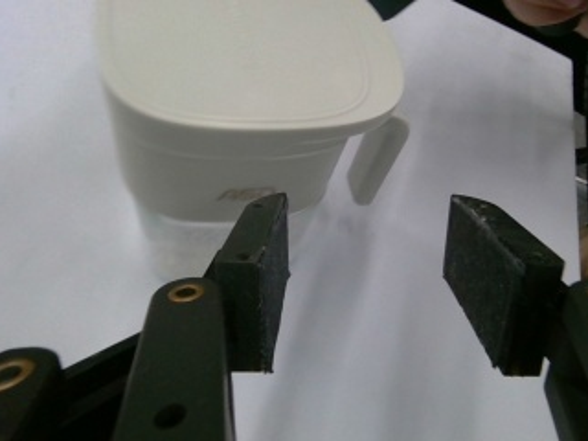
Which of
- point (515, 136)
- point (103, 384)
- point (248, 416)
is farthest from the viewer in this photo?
point (515, 136)

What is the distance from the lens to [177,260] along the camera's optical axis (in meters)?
0.198

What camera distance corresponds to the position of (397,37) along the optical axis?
32.6 centimetres

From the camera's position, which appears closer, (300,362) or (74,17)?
(300,362)

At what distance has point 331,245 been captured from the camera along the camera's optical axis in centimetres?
21.8

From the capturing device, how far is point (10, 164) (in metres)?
0.206

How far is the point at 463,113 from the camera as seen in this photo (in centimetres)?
29.8

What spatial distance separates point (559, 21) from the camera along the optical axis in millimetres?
194

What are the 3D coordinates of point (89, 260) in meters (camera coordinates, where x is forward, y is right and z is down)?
(0.190, -0.093, 0.018)

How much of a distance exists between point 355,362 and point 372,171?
0.115m

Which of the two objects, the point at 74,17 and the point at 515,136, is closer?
the point at 74,17

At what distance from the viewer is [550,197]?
0.898 ft

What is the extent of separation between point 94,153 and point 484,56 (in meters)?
0.321

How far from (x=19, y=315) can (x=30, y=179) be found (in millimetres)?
68

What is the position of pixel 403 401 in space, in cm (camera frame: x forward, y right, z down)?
(18.6, 5.2, 8.6)

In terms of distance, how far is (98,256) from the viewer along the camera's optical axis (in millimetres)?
192

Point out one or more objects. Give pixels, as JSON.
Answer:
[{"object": "jug", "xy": [243, 101]}]
